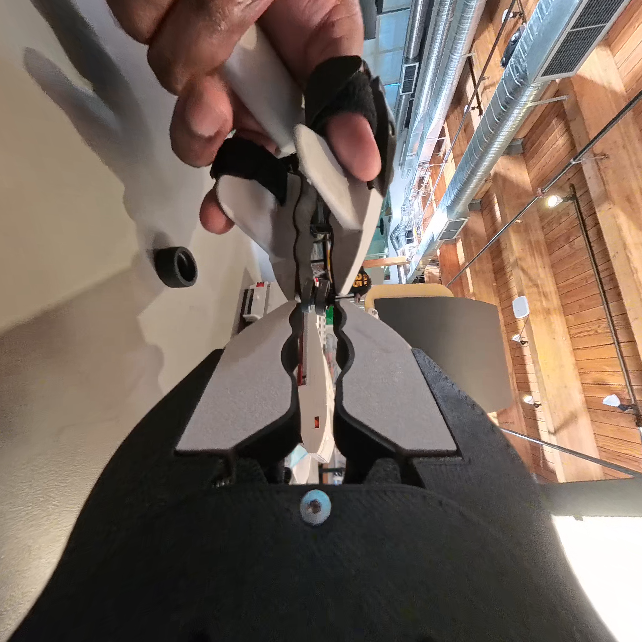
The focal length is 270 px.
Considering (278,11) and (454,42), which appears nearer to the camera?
(278,11)

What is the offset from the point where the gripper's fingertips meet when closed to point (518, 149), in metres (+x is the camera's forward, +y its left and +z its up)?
(3.494, -2.663, 2.306)

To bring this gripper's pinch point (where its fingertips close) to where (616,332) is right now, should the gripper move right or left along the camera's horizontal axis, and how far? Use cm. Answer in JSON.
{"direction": "right", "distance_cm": 271.4}

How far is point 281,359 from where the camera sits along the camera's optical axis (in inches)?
3.55

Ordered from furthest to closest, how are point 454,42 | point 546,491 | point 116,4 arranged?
point 454,42
point 546,491
point 116,4

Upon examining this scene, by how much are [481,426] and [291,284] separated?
0.363 feet

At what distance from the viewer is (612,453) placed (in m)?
2.756

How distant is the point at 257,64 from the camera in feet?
0.409

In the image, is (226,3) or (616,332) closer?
(226,3)

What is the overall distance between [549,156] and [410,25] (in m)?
3.934

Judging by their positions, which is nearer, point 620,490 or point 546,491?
point 620,490

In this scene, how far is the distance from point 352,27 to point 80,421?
0.198 metres

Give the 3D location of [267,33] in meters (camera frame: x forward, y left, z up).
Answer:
(0.125, 0.025, 0.134)

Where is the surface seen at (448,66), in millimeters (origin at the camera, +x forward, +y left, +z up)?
(4161, -1965, 3928)

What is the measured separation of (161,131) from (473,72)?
572.3 centimetres

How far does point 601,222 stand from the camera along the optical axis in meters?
2.248

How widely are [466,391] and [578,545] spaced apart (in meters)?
0.355

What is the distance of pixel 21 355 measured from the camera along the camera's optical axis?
0.278ft

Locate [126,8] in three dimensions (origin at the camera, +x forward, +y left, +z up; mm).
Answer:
(95, 68, 110)

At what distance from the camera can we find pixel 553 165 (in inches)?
122.98

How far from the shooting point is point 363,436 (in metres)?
0.067

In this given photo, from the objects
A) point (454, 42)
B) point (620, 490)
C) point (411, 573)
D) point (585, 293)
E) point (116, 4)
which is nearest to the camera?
point (411, 573)

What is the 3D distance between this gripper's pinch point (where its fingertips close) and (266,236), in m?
0.048

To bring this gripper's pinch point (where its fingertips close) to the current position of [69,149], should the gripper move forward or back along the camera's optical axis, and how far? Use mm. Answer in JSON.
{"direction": "back", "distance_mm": 39}

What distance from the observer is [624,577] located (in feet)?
1.610

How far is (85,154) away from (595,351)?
13.405 ft

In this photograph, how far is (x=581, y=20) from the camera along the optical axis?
1807 millimetres
